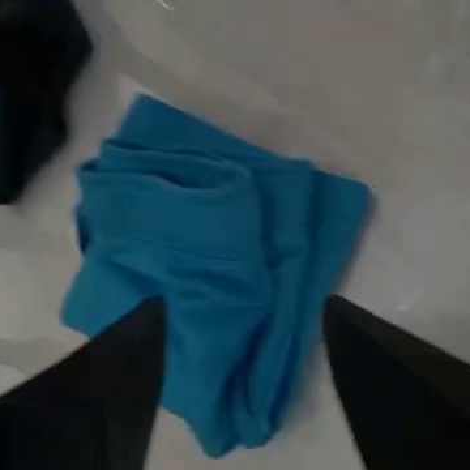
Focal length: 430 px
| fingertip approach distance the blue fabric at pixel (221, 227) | 8.3 centimetres. |
